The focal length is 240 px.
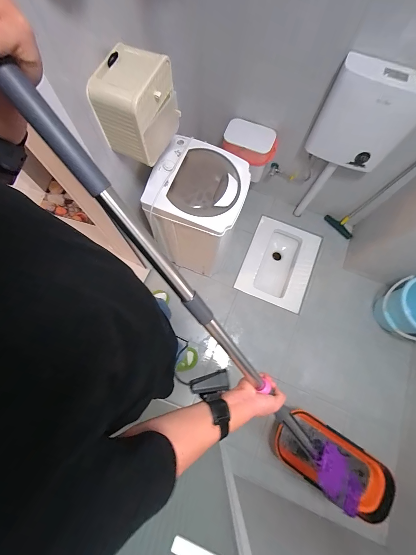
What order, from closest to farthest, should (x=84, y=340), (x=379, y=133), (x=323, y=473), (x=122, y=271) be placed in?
(x=84, y=340), (x=122, y=271), (x=323, y=473), (x=379, y=133)

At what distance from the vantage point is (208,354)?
135.8 centimetres

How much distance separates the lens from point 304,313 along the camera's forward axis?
1.438 metres

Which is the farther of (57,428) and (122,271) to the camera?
(122,271)

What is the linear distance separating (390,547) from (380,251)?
53.69 inches

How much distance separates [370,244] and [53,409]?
1737mm

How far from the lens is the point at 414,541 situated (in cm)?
92.7

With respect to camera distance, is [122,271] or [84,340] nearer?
[84,340]

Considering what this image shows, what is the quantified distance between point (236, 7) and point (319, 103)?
559 mm

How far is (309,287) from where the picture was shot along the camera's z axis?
1.515 metres

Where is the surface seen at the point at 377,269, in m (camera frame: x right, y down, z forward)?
(1.039, -0.049, 1.470)

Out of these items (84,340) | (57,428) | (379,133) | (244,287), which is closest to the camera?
(57,428)

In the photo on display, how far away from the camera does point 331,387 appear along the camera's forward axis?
132.3 centimetres

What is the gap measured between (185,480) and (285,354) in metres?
0.931

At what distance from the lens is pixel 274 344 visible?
1.396m

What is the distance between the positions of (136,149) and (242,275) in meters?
1.002

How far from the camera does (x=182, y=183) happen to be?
96.6cm

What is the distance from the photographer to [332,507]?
1080mm

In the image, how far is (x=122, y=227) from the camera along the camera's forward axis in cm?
30.6

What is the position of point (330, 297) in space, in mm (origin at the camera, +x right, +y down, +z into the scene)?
(757, 125, 1480)

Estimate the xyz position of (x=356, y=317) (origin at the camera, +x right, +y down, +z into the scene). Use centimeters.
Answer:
(87.8, 23.7, 142.6)

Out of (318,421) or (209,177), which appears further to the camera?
(318,421)

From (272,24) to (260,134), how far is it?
0.443 metres
